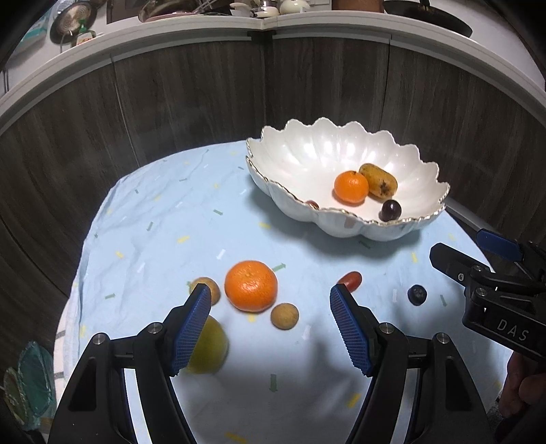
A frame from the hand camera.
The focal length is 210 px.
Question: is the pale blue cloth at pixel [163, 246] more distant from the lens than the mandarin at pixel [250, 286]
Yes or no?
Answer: yes

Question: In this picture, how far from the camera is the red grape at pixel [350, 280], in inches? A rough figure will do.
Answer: Its depth is about 7 inches.

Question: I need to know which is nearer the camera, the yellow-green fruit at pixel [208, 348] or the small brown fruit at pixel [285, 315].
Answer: That's the yellow-green fruit.

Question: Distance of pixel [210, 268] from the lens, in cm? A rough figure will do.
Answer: It's about 21 centimeters away.

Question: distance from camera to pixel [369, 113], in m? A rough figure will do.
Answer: The depth is 0.41 meters.

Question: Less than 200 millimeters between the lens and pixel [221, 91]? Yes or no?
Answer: no

